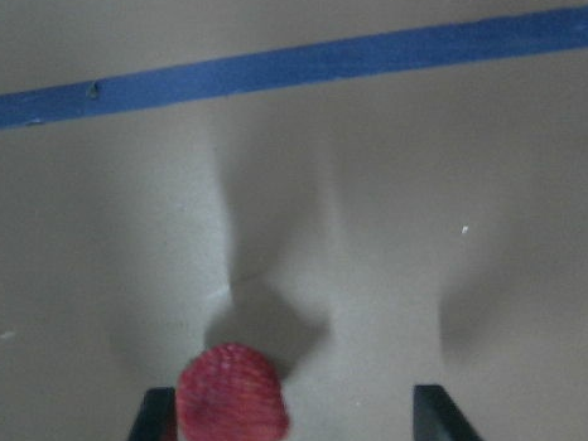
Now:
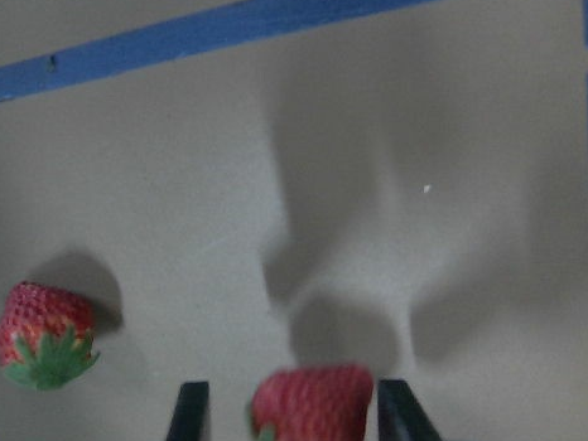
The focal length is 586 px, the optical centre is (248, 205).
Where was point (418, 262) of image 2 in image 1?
[450, 298]
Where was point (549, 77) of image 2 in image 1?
[582, 134]
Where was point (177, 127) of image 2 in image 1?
[223, 161]
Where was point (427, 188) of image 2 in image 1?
[464, 229]
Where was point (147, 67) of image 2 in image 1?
[198, 100]
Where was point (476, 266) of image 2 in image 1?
[504, 302]
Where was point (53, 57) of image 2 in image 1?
[97, 84]
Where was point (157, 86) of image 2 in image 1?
[207, 119]
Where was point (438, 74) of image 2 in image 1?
[485, 126]
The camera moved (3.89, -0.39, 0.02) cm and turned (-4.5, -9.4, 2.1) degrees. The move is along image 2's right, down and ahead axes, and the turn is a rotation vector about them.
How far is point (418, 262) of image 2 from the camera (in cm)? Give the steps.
In image 1: (450, 298)
Lens distortion: small
Corrected for the turn = (450, 298) rotated by (4.5, 9.4, -2.1) degrees = (565, 247)
Disparity in x = 565 - 418 = 147 px
Pixels from centre = 565 - 248 = 317 px
Depth = (focal length * move right - pixels from centre * move ahead) / disparity = (586 * 3.89 - 317 * 0.02) / 147 = (2279.54 - 6.34) / 147 = 2273.2 / 147 = 15.5 cm
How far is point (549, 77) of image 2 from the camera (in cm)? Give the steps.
In image 1: (582, 134)
Lens distortion: small
Corrected for the turn = (582, 134) rotated by (4.5, 9.4, -2.1) degrees = (726, 59)
Disparity in x = 726 - 549 = 177 px
Pixels from centre = 726 - 248 = 478 px
Depth = (focal length * move right - pixels from centre * move ahead) / disparity = (586 * 3.89 - 478 * 0.02) / 177 = (2279.54 - 9.56) / 177 = 2269.98 / 177 = 12.8 cm
